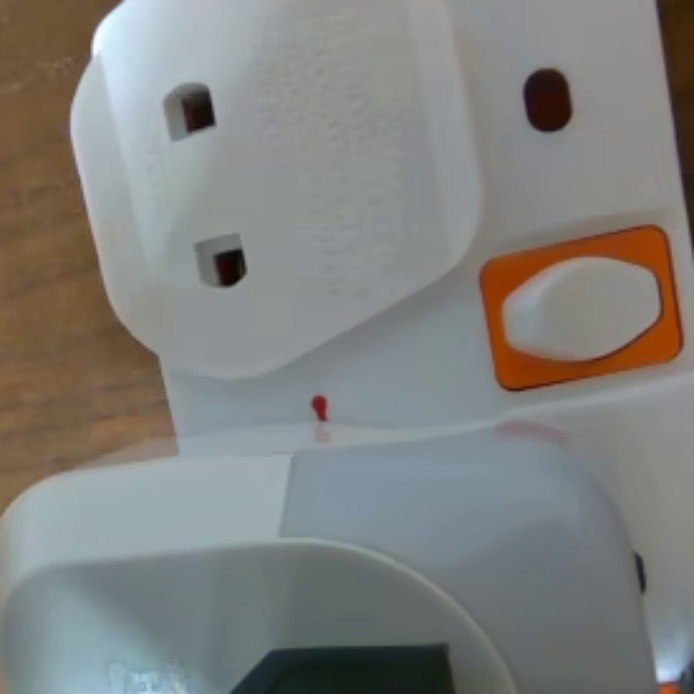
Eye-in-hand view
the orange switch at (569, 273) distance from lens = 9.3 cm.
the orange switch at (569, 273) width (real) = 1.5 cm.
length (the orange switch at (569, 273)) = 2.2 cm.
